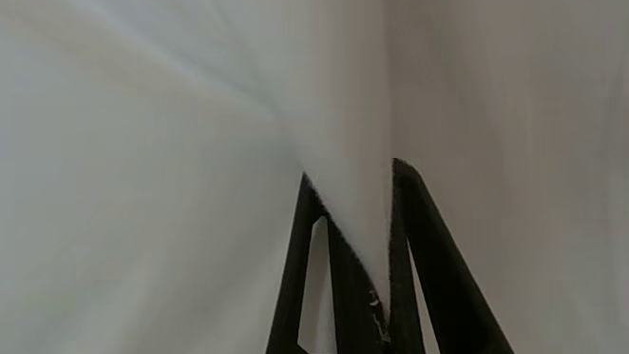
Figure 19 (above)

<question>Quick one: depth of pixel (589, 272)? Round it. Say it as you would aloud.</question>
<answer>Seventeen centimetres.</answer>
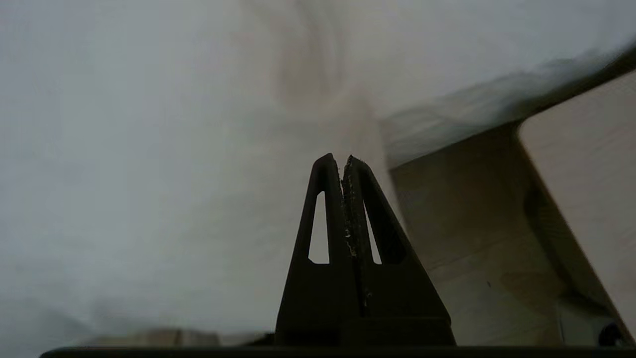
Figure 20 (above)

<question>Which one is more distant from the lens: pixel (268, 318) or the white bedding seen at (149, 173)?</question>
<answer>Pixel (268, 318).</answer>
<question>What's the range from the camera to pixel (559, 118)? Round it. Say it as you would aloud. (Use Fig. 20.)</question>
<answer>Thirty-one centimetres.</answer>
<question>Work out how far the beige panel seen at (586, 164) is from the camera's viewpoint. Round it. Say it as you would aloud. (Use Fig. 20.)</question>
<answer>Thirty centimetres.</answer>
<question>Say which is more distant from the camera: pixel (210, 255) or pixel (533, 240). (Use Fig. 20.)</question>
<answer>Pixel (533, 240).</answer>
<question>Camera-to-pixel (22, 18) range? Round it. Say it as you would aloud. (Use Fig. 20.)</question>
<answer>Twenty-nine centimetres.</answer>
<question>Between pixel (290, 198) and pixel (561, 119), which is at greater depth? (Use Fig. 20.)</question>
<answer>Pixel (561, 119).</answer>
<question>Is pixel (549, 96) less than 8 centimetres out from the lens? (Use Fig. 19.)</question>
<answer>No.</answer>
